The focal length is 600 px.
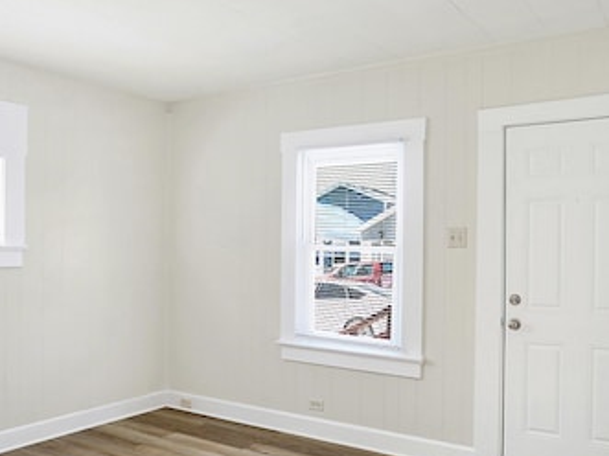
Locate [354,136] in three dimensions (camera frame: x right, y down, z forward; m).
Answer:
(0.35, -0.63, 4.17)

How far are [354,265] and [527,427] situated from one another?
1581 millimetres

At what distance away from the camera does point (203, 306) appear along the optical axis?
5.00m

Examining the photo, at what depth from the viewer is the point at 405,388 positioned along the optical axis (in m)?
3.88

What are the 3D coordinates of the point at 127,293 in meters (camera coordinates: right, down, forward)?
(-1.43, 0.54, 4.93)

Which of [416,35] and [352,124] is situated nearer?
[416,35]

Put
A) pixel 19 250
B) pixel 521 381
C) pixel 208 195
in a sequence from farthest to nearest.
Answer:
pixel 208 195 → pixel 19 250 → pixel 521 381

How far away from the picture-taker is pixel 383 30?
3455 mm

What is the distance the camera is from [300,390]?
437 centimetres

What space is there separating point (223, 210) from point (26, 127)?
1505mm

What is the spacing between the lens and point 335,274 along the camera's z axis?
4380 millimetres

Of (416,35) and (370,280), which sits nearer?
(416,35)

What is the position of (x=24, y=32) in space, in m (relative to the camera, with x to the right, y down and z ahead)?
(-1.61, -1.13, 3.63)

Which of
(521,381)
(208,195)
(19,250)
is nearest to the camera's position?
(521,381)

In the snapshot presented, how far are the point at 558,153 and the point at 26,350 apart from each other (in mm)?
3726

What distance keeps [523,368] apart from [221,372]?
2.44 metres

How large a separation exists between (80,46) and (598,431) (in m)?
3.84

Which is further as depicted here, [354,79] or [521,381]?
[354,79]

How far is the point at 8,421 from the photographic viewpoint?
4109mm

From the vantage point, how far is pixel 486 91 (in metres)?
3.65

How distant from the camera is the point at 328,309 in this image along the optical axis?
4.41m

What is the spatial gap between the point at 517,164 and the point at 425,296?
1011mm

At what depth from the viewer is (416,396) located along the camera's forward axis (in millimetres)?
3832
